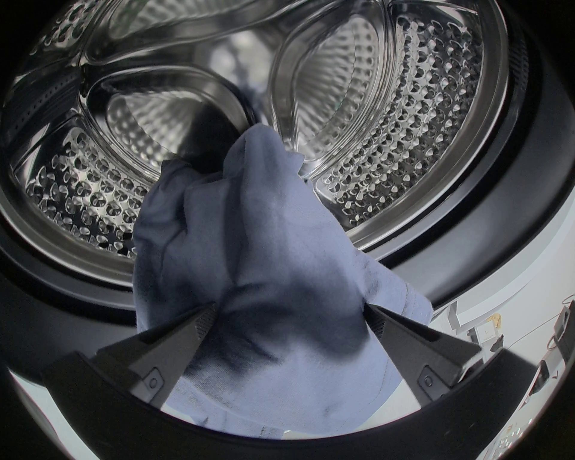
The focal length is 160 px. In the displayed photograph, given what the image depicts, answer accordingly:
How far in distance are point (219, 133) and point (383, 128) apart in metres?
0.275

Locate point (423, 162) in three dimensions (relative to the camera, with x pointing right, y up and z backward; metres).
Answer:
(0.192, 0.095, -0.165)

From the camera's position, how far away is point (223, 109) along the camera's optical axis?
0.181 m

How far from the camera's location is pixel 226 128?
0.205 metres

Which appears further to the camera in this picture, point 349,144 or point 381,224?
point 349,144

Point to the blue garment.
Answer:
(263, 263)

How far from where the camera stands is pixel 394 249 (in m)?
0.117

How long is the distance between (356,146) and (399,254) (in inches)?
9.71

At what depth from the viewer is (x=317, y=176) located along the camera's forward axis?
1.098ft

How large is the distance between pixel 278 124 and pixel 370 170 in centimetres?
17.7

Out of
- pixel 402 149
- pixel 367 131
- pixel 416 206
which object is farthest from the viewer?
pixel 367 131

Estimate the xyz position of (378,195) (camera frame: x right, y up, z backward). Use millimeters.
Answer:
(151, 56, -229)

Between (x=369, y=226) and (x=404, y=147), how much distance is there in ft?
0.528

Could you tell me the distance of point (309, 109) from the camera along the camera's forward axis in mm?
231

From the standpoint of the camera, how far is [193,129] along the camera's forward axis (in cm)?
18.9

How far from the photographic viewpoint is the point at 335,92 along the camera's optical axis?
21.3 cm

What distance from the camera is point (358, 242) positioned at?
0.144 m

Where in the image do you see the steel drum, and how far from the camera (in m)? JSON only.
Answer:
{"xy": [388, 119], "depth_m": 0.202}

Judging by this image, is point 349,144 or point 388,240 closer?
point 388,240
